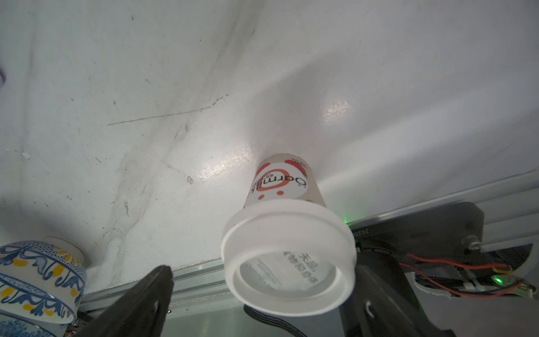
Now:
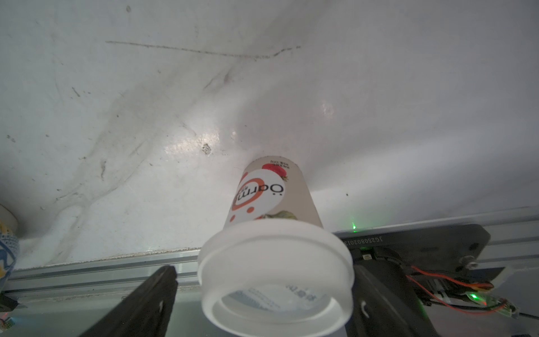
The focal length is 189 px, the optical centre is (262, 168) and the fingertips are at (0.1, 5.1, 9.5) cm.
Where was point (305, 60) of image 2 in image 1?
[236, 101]
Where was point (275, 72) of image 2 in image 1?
[218, 115]
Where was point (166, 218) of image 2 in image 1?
[179, 238]
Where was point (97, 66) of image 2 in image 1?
[106, 141]
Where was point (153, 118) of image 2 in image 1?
[148, 166]
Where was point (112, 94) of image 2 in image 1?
[119, 156]
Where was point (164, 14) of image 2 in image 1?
[135, 99]
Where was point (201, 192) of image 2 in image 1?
[198, 213]
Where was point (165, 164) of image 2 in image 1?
[165, 197]
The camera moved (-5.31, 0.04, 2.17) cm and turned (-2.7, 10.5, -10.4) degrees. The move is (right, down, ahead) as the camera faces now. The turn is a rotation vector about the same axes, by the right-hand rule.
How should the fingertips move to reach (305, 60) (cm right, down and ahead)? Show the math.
In image 1: (236, 101)
Lens distortion: small
With the camera's turn undone = (236, 101) rotated by (2.7, -10.5, 10.4) degrees = (213, 81)
Shift in x = 213 − 305 = -92 px
Pixels from centre = 213 − 262 = -49 px
Depth = (focal length × move right − pixels from centre × move ahead) / shift = (189 × (-5.31) − (-49) × 2.17) / (-92) = (-1003.59 − (-106.33)) / (-92) = -897.26 / (-92) = 9.8 cm
Right of the camera ≈ 2.2 cm
Down from the camera ≈ -5.2 cm
From the fingertips = (right, down, depth) − fingertips = (2.2, -5.2, 9.8) − (0.1, 5.1, 9.5) = (2.1, -10.3, 0.3) cm
Between the fingers? no
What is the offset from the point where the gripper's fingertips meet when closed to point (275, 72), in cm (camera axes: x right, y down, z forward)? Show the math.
In image 1: (218, 115)
Lens distortion: small
With the camera's turn undone = (218, 115) rotated by (2.7, -10.5, 10.4) degrees = (191, 91)
Shift in x = 191 − 275 = -84 px
Pixels from centre = 191 − 262 = -71 px
Depth = (focal length × move right − pixels from centre × move ahead) / shift = (189 × (-5.31) − (-71) × 2.17) / (-84) = (-1003.59 − (-154.07)) / (-84) = -849.52 / (-84) = 10.1 cm
Right of the camera ≈ 0.7 cm
Down from the camera ≈ -4.8 cm
From the fingertips = (right, down, depth) − fingertips = (0.7, -4.8, 10.1) − (0.1, 5.1, 9.5) = (0.6, -9.9, 0.6) cm
Between the fingers? no
